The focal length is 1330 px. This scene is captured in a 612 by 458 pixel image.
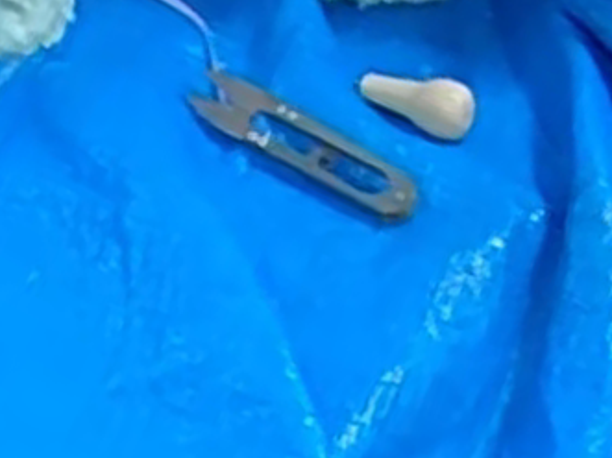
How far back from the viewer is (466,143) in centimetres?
50.9

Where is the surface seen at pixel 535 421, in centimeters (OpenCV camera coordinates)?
(7.5, 6.3, 43.7)

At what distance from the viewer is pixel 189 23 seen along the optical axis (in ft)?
1.831

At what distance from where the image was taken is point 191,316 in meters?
0.418

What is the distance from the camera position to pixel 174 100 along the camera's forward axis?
1.703ft

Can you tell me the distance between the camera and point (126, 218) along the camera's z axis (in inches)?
17.68

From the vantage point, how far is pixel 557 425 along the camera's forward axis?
0.425m

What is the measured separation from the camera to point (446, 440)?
44.4cm

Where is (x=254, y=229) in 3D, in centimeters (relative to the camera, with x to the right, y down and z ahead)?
(-1.7, 0.0, 46.5)

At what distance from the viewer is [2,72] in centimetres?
52.7

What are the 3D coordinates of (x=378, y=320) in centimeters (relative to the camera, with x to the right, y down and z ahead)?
(2.4, 3.0, 44.4)

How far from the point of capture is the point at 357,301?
450 mm
